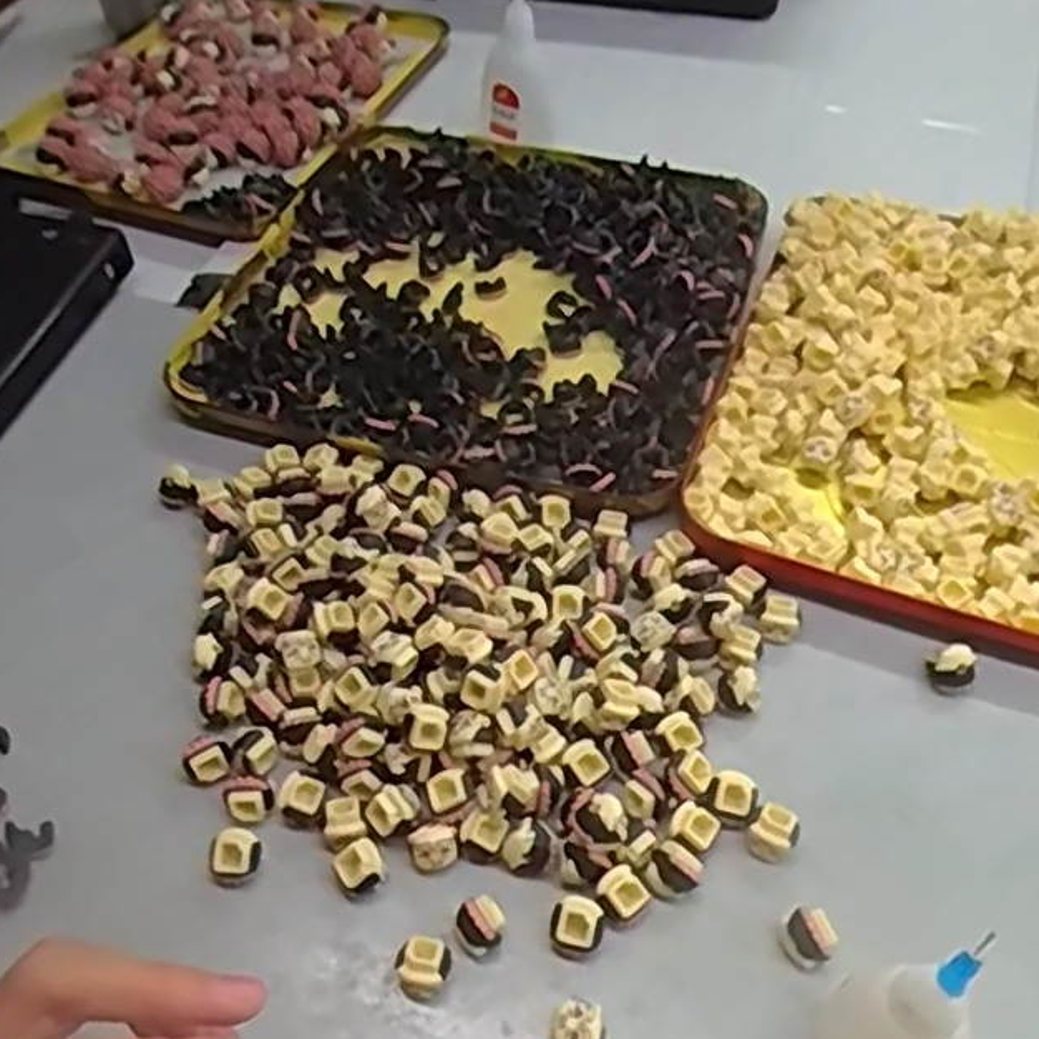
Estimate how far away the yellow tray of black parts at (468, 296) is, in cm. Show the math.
Edge pixels: (223, 288), (717, 390)
True size ≈ 24.5 cm
Apparent size = sqrt((717 - 223)^2 + (390 - 288)^2) = 504 px
Focal length ≈ 1060 px
Depth = focal length * true size / apparent size = 1060 * 24.5 / 504 = 51.5 cm
